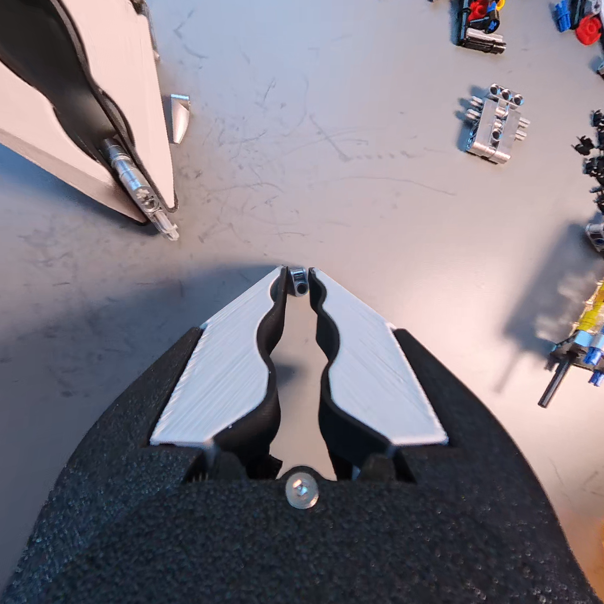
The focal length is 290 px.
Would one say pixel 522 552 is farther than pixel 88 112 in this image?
No

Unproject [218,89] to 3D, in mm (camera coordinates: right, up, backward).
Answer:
(-43, 109, -151)

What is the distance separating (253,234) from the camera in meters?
0.15

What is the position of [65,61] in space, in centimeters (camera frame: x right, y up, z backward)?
(-11.2, 11.4, -13.9)

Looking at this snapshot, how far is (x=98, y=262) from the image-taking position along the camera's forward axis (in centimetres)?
14.1

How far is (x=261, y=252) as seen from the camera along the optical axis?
0.15 metres

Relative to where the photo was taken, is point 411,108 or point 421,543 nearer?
point 421,543

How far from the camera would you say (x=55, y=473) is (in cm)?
13.8

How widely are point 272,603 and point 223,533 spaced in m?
0.01

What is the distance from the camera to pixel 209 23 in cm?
15.0

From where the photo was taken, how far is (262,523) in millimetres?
48

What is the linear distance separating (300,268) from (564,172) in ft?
0.59

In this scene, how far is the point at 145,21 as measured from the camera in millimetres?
95

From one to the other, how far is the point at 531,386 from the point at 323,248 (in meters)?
0.15

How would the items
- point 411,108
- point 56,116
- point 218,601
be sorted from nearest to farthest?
point 218,601
point 56,116
point 411,108

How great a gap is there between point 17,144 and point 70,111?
6.3 cm

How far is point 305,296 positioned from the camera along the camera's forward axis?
0.519 ft

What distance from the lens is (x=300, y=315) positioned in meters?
0.16

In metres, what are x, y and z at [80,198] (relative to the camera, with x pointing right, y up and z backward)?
(-0.106, 0.050, -0.140)

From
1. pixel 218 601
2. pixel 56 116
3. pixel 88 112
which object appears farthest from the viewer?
pixel 88 112

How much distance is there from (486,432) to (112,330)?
0.509 ft

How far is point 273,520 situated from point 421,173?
0.18m

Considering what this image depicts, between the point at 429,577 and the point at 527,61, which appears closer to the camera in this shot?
the point at 429,577
